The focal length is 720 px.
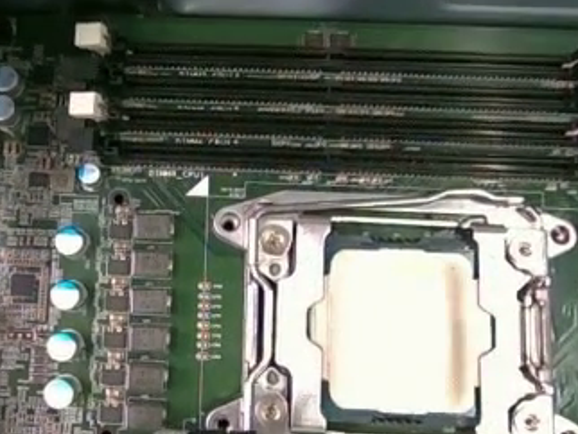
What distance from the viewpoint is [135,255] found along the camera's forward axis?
0.645ft

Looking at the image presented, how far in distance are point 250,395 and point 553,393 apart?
0.083 metres

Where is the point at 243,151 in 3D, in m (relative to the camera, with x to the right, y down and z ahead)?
(-0.014, -0.019, 0.207)

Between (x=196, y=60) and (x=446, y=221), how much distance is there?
85 millimetres

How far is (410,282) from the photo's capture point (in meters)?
0.201

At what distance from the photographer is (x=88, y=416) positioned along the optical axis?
0.194 m

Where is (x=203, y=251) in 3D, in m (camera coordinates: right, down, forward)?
(-0.025, 0.010, 0.203)

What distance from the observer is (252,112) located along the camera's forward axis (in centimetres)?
20.9

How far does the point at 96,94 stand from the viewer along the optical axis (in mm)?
187

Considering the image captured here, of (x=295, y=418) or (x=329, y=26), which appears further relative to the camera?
(x=329, y=26)

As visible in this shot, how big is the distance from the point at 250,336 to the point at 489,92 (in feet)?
0.326

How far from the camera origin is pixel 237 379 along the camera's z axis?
199 mm

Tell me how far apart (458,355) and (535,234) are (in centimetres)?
4.1

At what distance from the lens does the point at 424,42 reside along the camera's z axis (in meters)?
0.218

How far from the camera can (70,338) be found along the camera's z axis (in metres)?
0.188

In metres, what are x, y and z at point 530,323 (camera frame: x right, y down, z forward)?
(0.065, 0.029, 0.206)

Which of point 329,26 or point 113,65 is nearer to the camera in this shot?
point 113,65

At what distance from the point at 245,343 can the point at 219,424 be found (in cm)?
2.4

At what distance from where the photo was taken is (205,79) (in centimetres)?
20.8

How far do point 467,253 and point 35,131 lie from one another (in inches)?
5.05
